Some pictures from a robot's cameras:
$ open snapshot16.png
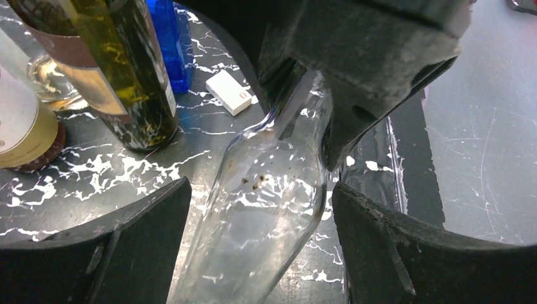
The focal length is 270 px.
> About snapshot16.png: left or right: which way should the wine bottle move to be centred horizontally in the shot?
right
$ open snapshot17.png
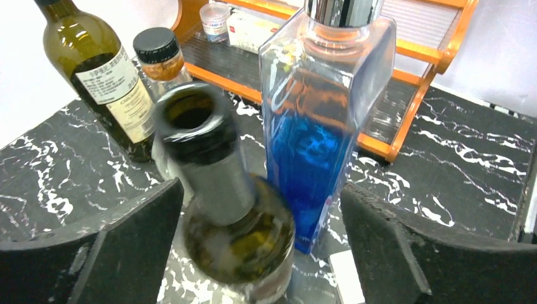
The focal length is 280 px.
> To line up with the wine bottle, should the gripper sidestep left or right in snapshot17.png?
left
